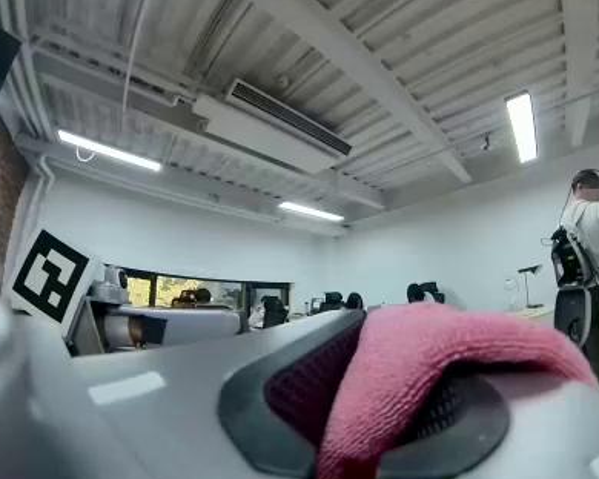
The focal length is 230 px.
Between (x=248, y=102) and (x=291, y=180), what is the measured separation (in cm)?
212.1

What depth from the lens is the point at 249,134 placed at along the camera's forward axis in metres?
2.142

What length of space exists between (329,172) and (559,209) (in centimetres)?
325.4

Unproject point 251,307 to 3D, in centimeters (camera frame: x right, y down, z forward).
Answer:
(-91.0, 125.7, 445.6)

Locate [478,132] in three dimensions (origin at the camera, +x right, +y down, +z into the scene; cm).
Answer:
(209.7, -125.9, 202.8)

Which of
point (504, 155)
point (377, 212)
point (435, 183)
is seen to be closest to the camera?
point (504, 155)

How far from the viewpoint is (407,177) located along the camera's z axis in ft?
11.099

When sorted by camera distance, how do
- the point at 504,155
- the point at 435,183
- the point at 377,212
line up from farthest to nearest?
the point at 377,212 → the point at 435,183 → the point at 504,155

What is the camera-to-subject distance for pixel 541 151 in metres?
1.849

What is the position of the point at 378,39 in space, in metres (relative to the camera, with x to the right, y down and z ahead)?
(0.497, -1.485, 1.266)

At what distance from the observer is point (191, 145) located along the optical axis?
293.1cm

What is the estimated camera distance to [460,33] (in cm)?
99.0

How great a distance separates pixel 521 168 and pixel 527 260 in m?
1.297

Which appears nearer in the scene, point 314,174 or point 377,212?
point 314,174

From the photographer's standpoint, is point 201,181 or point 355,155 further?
point 201,181

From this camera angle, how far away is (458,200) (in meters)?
2.905

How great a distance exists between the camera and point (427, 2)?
0.875 m

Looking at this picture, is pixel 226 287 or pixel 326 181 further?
pixel 226 287

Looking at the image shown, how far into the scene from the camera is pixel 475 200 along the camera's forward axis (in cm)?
268.1

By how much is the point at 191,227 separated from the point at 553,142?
562.6 centimetres

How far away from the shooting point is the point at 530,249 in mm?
2040

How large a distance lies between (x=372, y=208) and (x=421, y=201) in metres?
1.060

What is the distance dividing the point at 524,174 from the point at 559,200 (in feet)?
2.014
